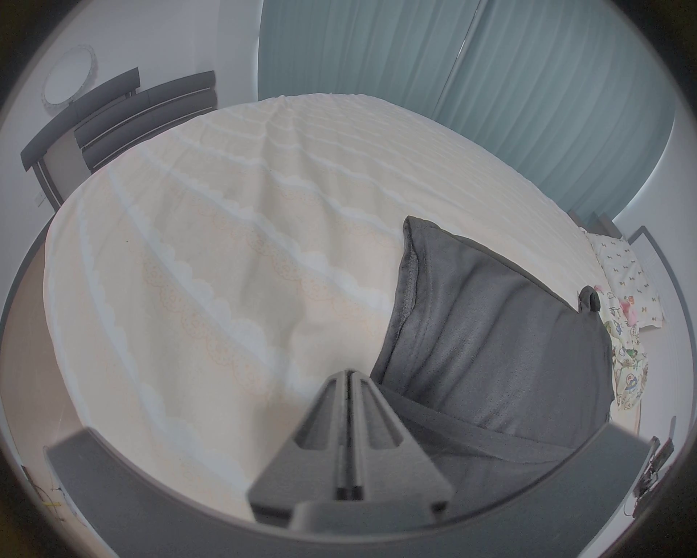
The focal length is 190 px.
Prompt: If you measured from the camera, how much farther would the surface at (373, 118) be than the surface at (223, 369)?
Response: about 38.2 cm

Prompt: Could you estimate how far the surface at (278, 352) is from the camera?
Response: about 10.8 cm

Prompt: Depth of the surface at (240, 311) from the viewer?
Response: about 11.5 cm

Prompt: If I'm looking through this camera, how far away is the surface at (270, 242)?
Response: about 14.9 cm

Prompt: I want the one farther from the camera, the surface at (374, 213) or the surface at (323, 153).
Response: the surface at (323, 153)

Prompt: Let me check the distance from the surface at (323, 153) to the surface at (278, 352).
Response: about 28.3 cm

